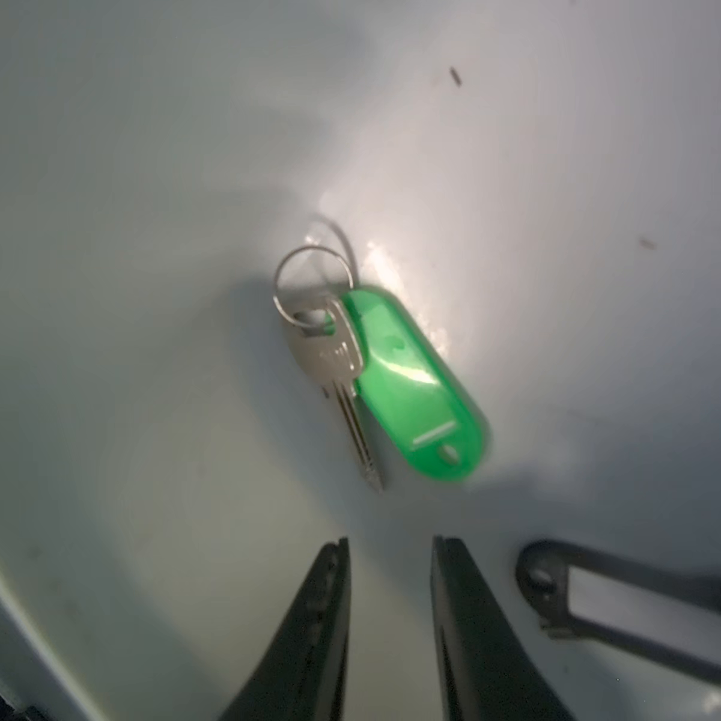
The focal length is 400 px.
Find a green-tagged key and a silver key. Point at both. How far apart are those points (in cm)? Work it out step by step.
Green-tagged key: pixel (413, 396), depth ≈ 9.7 cm
Silver key: pixel (330, 356), depth ≈ 10.0 cm
Difference across the image ≈ 2.2 cm
Depth difference = 10.0 - 9.7 = 0.3 cm
Total distance = √(difference across the image² + depth difference²) = √(2.2² + 0.3²) = 2.2 cm
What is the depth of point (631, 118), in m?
0.062
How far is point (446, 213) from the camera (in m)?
0.077
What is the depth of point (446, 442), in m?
0.099
